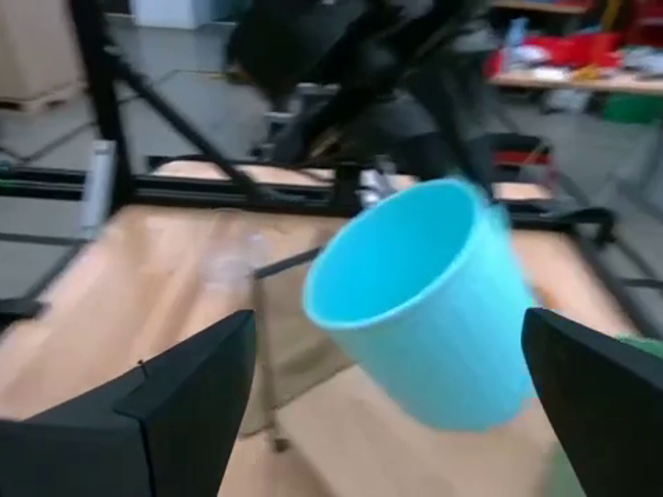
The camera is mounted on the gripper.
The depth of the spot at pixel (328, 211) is 69.1 cm.
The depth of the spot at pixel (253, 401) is 40.8 cm.
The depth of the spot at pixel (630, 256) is 211.4 cm.
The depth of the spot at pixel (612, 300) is 55.8 cm.
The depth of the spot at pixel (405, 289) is 21.7 cm.
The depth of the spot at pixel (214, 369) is 8.1 cm.
